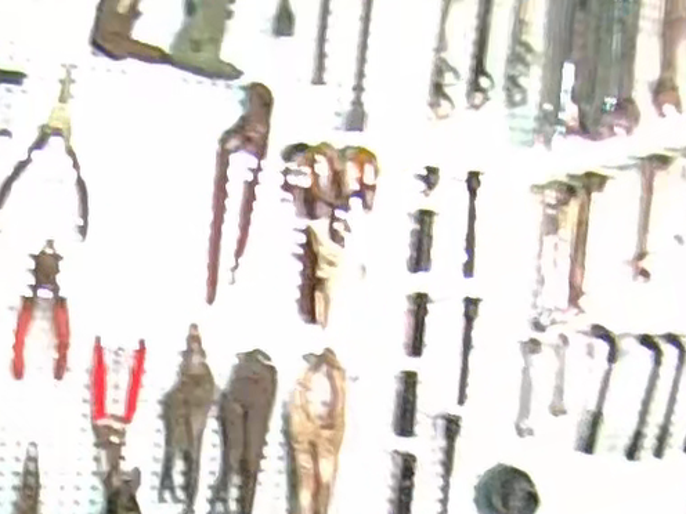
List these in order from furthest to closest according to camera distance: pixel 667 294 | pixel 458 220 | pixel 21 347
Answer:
pixel 667 294, pixel 458 220, pixel 21 347

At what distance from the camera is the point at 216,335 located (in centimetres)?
95.2

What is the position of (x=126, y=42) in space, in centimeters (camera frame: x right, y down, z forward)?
(-22.1, -22.0, 89.6)

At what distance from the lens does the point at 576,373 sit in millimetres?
1094

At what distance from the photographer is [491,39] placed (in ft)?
3.345

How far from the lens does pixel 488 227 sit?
1034mm

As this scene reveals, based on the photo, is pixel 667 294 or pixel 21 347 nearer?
pixel 21 347

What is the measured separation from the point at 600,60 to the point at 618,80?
0.031 metres

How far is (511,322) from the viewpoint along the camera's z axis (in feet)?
3.481

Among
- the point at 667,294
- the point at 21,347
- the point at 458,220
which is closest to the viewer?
the point at 21,347

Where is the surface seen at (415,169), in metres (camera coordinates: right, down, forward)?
(0.082, -0.099, 1.001)

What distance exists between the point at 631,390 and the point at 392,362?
0.312m

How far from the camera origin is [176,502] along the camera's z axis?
972 mm

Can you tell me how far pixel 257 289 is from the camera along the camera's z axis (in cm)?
97.4

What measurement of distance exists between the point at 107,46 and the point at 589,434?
737 millimetres

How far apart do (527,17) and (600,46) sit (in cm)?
8.8

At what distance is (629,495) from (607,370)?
0.178 m

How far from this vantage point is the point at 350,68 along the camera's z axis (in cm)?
97.0

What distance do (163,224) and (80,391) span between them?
0.199 m

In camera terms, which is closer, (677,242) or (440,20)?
(440,20)

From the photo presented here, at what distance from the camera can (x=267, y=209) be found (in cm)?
96.6

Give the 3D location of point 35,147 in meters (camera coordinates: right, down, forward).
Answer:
(-0.306, -0.109, 0.868)
